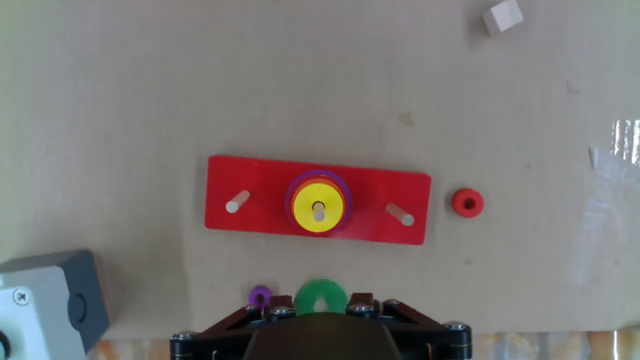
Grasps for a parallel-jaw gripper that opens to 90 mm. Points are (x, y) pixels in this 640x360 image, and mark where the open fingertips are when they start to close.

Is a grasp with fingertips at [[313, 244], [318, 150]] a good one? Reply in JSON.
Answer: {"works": true}

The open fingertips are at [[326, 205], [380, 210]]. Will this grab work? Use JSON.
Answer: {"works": false, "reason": "too_narrow"}

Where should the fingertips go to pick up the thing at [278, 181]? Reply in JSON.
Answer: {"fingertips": [[316, 154], [320, 239]]}

